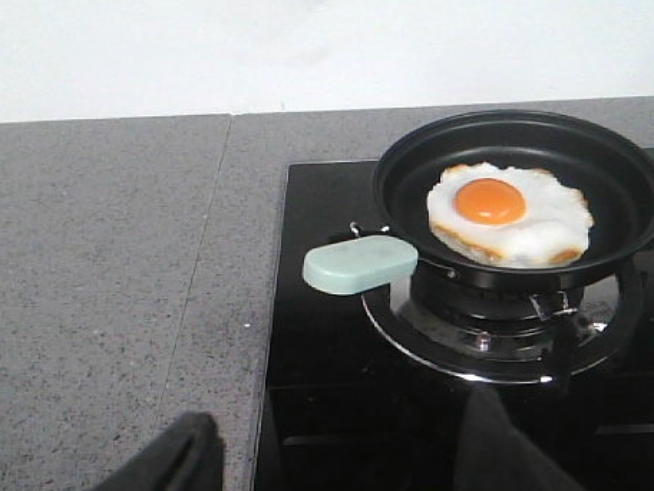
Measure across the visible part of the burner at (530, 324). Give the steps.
True size ≈ 15.4 cm
Edge pixels: (379, 332), (637, 320)
Size in the image = sqrt((637 - 379)^2 + (332 - 320)^2) = 258 px
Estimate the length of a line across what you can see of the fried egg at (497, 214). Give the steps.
True size ≈ 9.1 cm
Edge pixels: (428, 206), (590, 227)
Size in the image = sqrt((590 - 428)^2 + (227 - 206)^2) = 163 px
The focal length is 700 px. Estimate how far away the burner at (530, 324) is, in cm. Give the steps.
Distance = focal length * true size / size in the image = 700 * 15.4 / 258 = 41.8 cm
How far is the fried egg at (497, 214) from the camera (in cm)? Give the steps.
Distance = focal length * true size / size in the image = 700 * 9.1 / 163 = 39.1 cm
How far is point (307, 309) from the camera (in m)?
0.454
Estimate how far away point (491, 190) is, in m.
0.409
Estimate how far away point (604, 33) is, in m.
0.622
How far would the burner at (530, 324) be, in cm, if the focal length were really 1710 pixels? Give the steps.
Distance = focal length * true size / size in the image = 1710 * 15.4 / 258 = 102.1 cm
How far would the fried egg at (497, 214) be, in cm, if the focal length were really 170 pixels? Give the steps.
Distance = focal length * true size / size in the image = 170 * 9.1 / 163 = 9.5 cm
